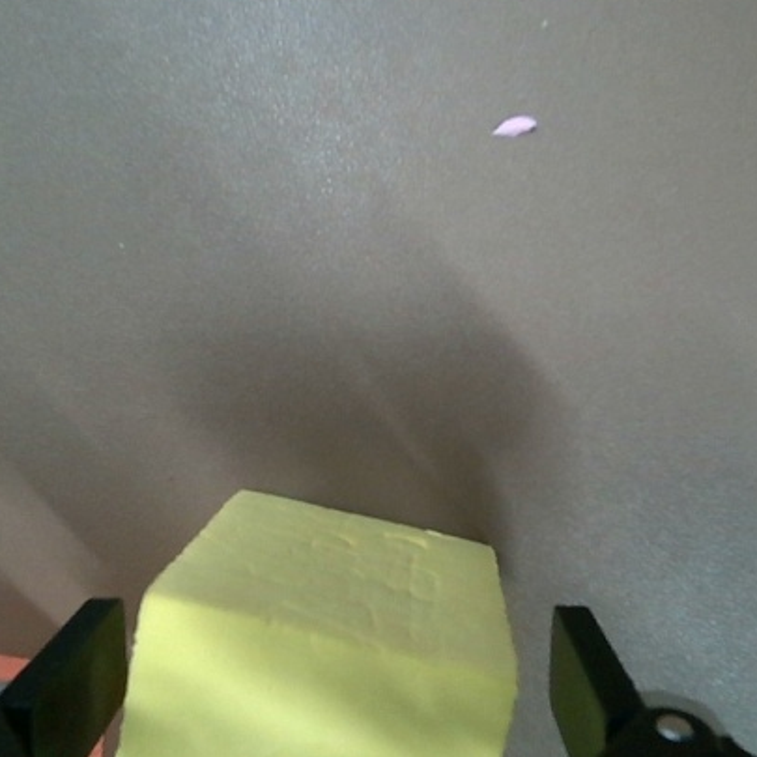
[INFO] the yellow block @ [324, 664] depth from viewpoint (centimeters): 12
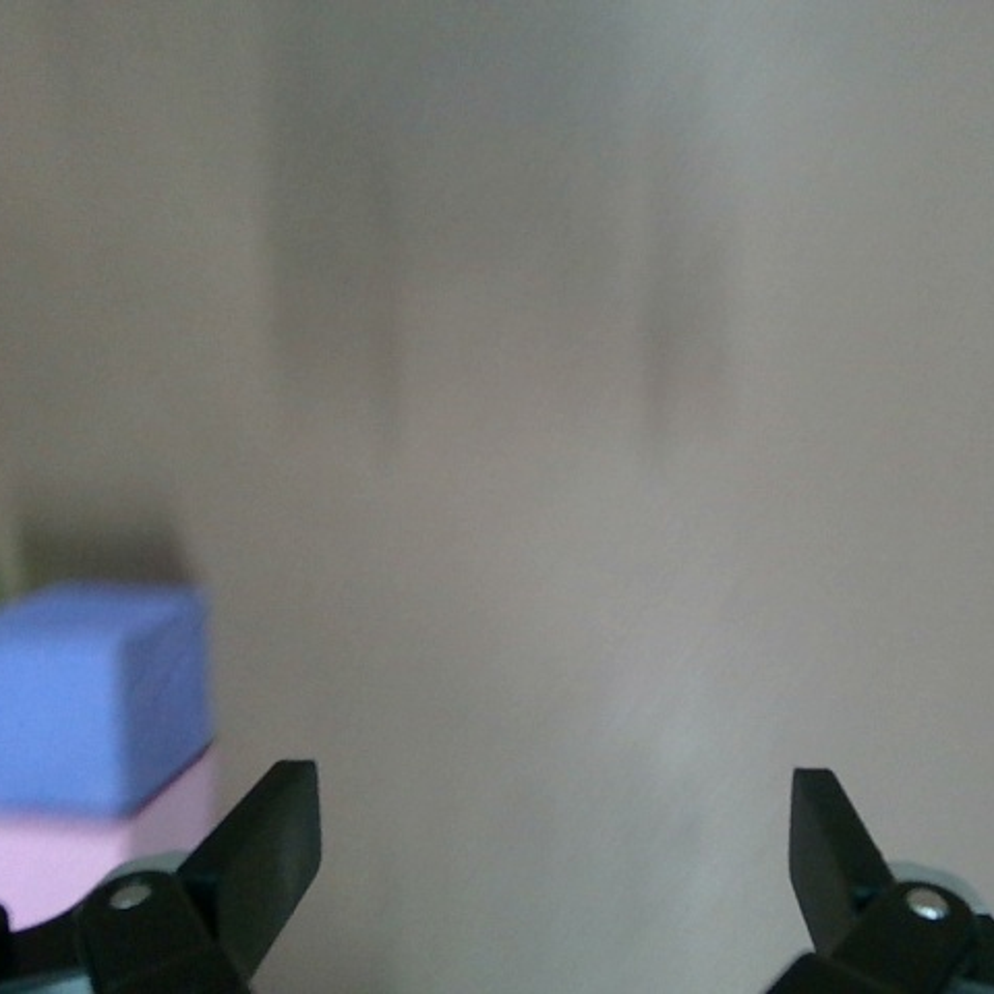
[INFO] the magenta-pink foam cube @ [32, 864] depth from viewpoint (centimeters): 26
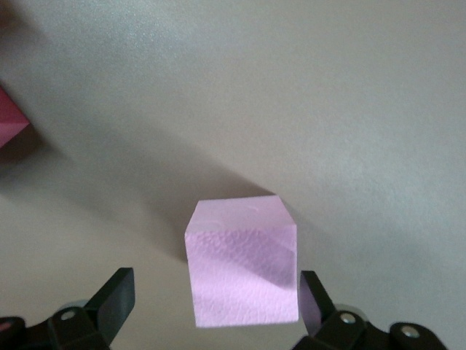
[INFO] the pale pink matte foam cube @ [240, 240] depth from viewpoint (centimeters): 15
